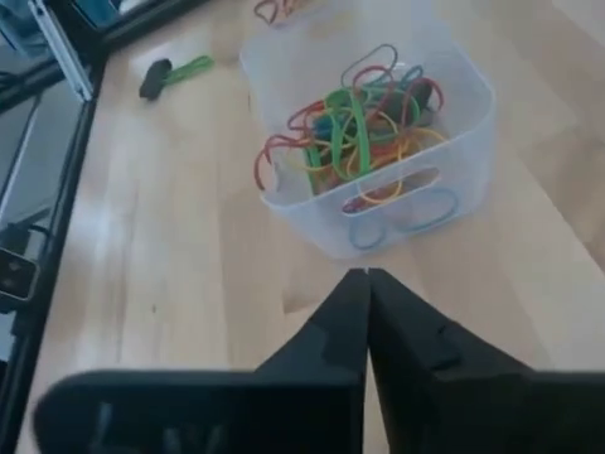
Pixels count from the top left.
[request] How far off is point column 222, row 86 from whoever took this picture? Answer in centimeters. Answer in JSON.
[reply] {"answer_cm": 48.1}
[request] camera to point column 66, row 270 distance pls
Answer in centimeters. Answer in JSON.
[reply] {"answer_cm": 41.4}
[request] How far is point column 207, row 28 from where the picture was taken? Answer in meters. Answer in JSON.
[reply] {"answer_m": 0.582}
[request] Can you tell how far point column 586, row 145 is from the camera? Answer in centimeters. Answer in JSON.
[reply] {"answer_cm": 25.4}
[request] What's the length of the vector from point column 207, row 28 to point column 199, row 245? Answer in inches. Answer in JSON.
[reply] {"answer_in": 14.7}
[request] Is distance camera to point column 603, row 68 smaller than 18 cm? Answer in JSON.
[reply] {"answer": false}
